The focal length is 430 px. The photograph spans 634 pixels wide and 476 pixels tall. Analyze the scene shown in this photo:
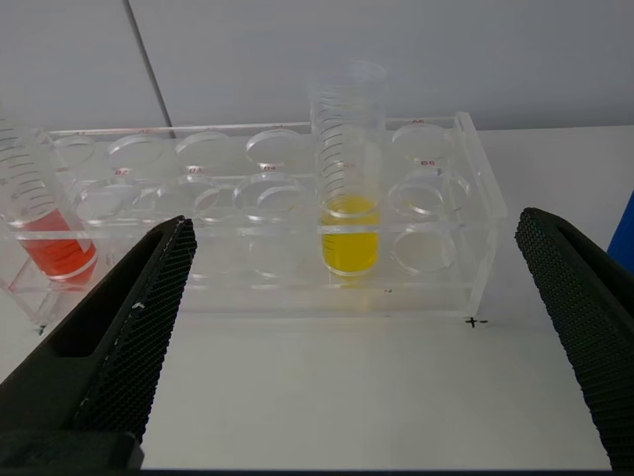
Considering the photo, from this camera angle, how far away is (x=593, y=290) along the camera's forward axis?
88mm

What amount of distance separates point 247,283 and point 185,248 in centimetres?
12.3

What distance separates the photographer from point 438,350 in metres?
0.209

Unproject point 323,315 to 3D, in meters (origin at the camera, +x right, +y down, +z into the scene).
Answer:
(0.004, 0.041, 0.227)

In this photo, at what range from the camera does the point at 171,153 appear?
0.239 meters

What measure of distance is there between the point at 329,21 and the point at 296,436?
0.861ft

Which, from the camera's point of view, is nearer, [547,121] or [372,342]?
[372,342]

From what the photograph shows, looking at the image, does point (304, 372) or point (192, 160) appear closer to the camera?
point (304, 372)

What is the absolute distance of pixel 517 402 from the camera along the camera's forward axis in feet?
0.619

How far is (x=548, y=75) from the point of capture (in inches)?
12.70

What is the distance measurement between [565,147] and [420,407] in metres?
0.238

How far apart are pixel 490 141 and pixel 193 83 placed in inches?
9.17

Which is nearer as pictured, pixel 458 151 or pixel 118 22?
pixel 458 151

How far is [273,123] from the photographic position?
353mm

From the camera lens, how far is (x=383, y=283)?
230 mm

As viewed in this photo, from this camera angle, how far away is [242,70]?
32.5cm

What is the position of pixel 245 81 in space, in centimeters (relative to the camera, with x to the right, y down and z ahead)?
(-5.5, -11.9, 33.1)

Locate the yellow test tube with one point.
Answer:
(349, 199)
